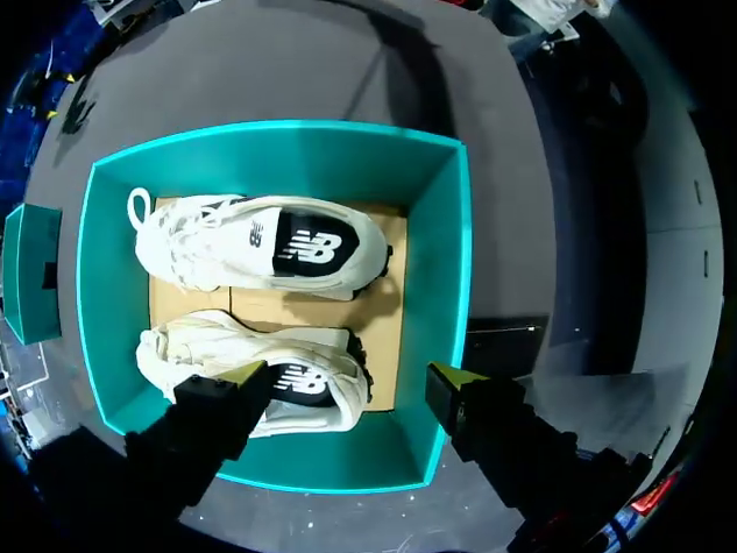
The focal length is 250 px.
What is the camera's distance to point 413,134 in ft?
0.502

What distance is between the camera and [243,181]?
0.727 feet

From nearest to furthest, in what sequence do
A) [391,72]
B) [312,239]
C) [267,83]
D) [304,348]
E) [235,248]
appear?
[235,248] < [304,348] < [312,239] < [267,83] < [391,72]

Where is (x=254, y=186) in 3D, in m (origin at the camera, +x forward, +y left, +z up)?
(0.239, 0.125, 0.099)

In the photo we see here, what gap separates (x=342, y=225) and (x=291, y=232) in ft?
0.166

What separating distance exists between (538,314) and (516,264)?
0.329 ft

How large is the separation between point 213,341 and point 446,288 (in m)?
0.215

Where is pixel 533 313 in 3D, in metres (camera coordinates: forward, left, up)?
(0.334, -0.270, -0.061)

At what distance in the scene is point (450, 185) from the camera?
17.8cm

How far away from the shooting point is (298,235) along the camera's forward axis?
0.230 m

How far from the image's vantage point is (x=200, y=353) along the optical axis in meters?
0.189

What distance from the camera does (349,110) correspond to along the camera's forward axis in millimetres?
287

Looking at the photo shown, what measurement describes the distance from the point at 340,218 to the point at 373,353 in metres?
0.171

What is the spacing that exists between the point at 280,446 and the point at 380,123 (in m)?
0.411

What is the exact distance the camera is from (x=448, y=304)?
0.582ft

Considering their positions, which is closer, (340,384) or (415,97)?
(340,384)

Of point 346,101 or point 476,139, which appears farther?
point 476,139

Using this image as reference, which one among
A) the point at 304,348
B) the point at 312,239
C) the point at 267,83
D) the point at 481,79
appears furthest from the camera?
the point at 481,79

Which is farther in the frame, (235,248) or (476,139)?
(476,139)

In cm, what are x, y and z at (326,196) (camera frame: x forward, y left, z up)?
(26.7, 4.7, 9.1)

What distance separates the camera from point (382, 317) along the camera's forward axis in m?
0.290

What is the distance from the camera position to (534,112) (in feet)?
1.096

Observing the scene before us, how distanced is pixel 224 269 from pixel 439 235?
183mm
